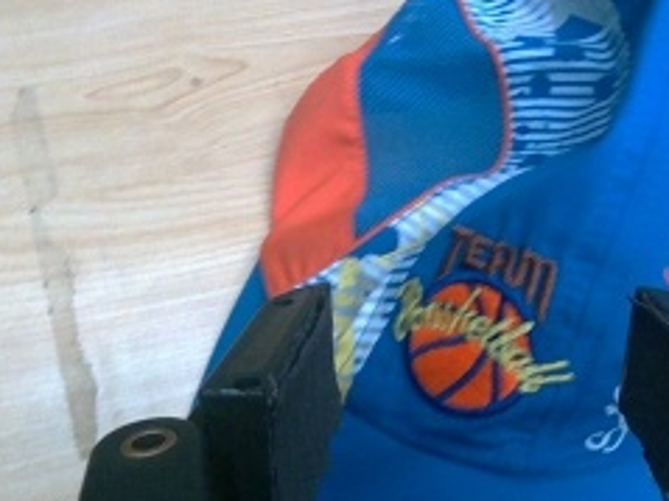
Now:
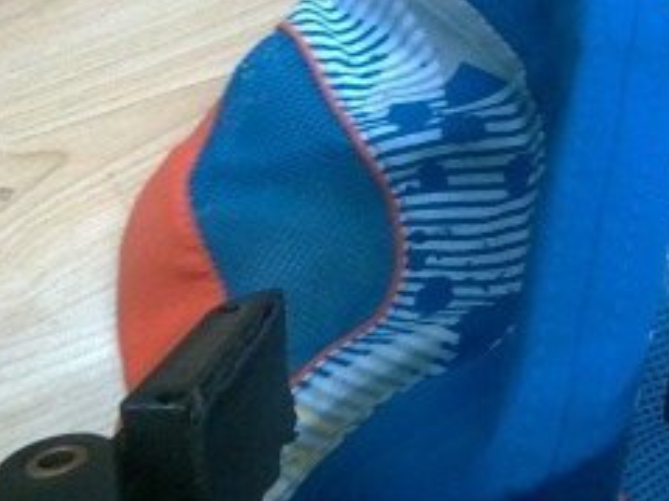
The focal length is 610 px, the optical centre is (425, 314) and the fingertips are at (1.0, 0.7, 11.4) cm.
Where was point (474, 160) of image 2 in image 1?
[574, 75]
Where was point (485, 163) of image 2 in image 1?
[581, 78]
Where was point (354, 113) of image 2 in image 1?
[489, 37]
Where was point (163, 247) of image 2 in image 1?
[329, 115]
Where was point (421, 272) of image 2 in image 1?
[522, 151]
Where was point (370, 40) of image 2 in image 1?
[504, 0]
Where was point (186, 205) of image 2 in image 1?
[353, 85]
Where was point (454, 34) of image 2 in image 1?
out of view
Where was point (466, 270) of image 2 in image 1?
[556, 149]
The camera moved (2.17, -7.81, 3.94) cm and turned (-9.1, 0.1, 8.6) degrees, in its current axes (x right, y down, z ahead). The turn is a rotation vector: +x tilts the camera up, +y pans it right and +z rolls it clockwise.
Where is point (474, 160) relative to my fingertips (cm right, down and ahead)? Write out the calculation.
Same point in image 1: (574, 75)
Lens distortion: small
Corrected for the turn = (574, 75) rotated by (9.1, -0.1, -8.6) degrees = (537, -67)
Shift in y = -67 - 160 = -227 px
Pixels from centre = -67 - 314 = -381 px
Depth = (focal length · move down - pixels from centre · move ahead) / shift = (610 · (-7.81) - (-381) · 3.94) / (-227) = (-4764.1 - (-1501.14)) / (-227) = -3262.96 / (-227) = 14.4 cm
Right of the camera = (x - centre x) · depth / focal length = (474 - 425) · 14.4 / 610 = 1.2 cm
Down from the camera = (y - centre y) · depth / focal length = (160 - 314) · 14.4 / 610 = -3.6 cm
Offset = (right, down, depth) - fingertips = (1.2, -3.6, 14.4) - (1.0, 0.7, 11.4) = (0.2, -4.3, 3.0) cm
Is that point where the fingertips would close? no
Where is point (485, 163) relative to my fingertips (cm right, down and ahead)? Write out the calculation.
Same point in image 1: (581, 78)
Lens distortion: small
Corrected for the turn = (581, 78) rotated by (9.1, -0.1, -8.6) degrees = (545, -65)
Shift in y = -65 - 163 = -228 px
Pixels from centre = -65 - 314 = -379 px
Depth = (focal length · move down - pixels from centre · move ahead) / shift = (610 · (-7.81) - (-379) · 3.94) / (-228) = (-4764.1 - (-1493.26)) / (-228) = -3270.84 / (-228) = 14.3 cm
Right of the camera = (x - centre x) · depth / focal length = (485 - 425) · 14.3 / 610 = 1.4 cm
Down from the camera = (y - centre y) · depth / focal length = (163 - 314) · 14.3 / 610 = -3.5 cm
Offset = (right, down, depth) - fingertips = (1.4, -3.5, 14.3) - (1.0, 0.7, 11.4) = (0.4, -4.2, 2.9) cm
Is that point where the fingertips would close? no
